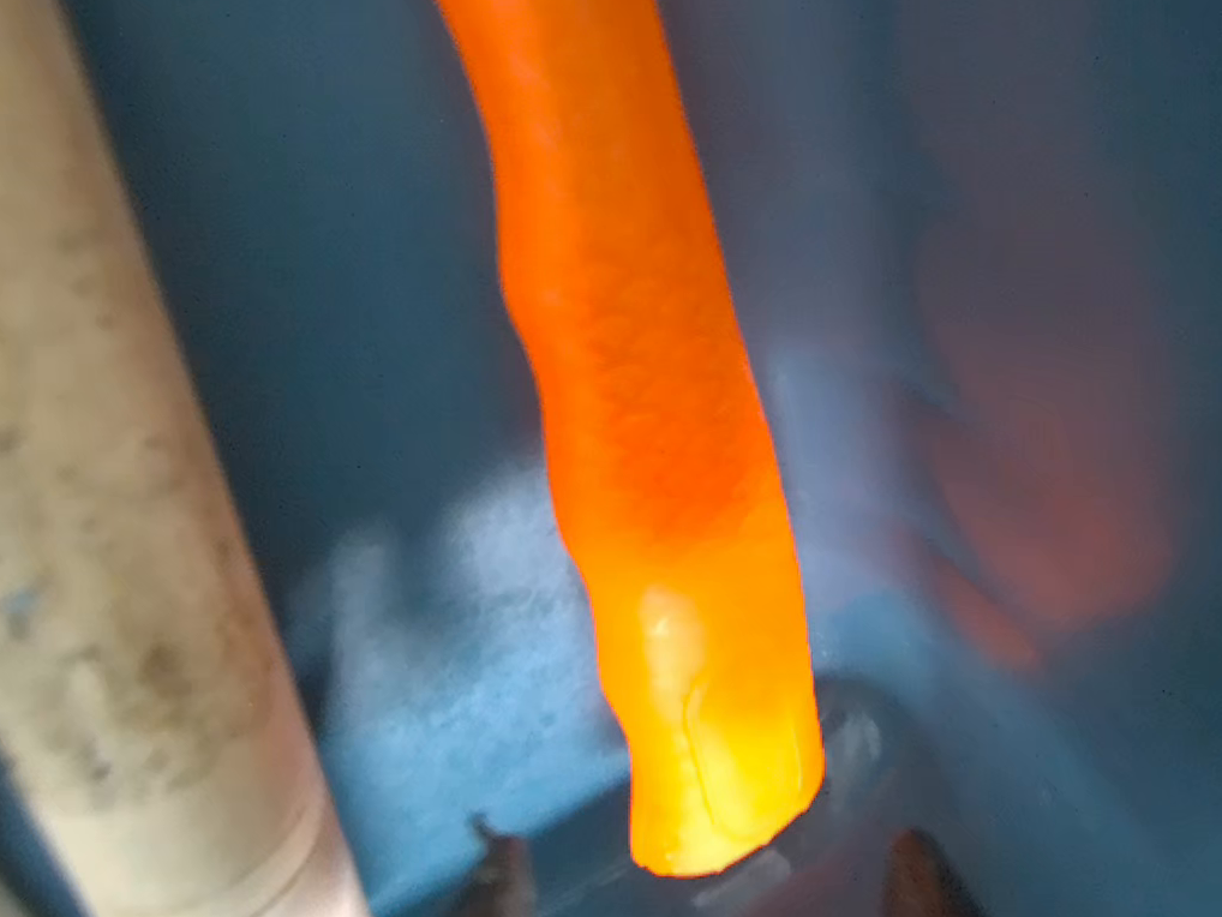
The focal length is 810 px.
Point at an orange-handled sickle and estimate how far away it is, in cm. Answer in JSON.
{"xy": [665, 479], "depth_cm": 8.8}
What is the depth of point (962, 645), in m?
0.107
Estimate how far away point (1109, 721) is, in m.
0.082
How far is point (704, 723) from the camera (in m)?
0.105
